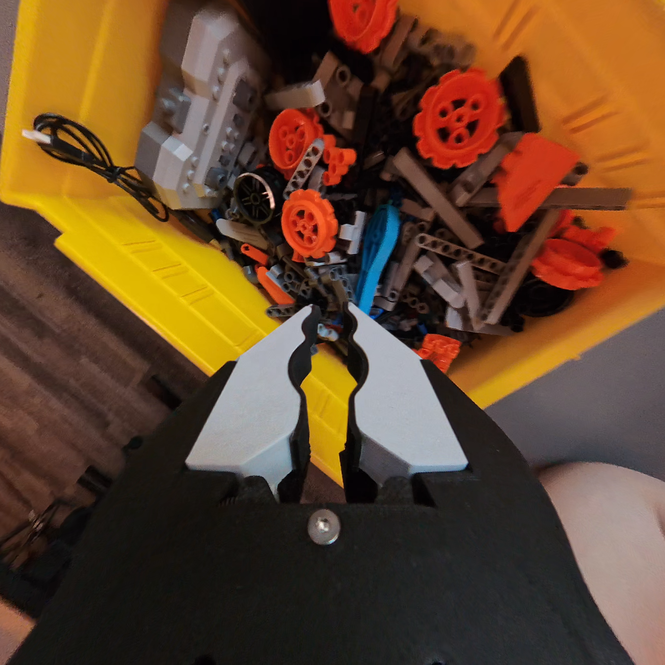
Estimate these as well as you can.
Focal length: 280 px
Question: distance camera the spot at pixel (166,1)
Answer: 13.4 centimeters

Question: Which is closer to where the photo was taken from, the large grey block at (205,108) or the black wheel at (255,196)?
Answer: the large grey block

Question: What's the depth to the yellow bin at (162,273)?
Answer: 17.9 centimeters

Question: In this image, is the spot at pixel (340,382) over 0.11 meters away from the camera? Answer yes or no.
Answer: yes

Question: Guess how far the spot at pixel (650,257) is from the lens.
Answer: 14.6 centimeters

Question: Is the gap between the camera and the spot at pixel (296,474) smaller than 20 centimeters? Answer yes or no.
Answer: yes

